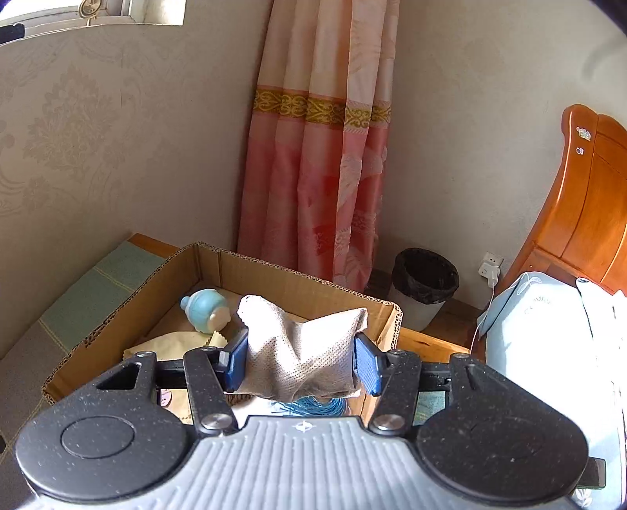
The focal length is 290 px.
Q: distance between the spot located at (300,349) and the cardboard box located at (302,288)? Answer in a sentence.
It's about 7.4 inches.

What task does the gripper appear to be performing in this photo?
Moving a fabric item at a box

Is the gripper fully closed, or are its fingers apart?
Fingers apart, around a fabric item

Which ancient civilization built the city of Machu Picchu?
The Inca civilization

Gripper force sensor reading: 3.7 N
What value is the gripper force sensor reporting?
The gripper force sensor is reporting 3.7 N.

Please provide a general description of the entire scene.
The photo shows the corner of a bedroom, with a pink and red curtain, a small lined bin and a bed with a wooden headboard. In the foreground, a gripper with blue-tipped fingers holds a pale fabric item over an open cardboard box containing several other objects.

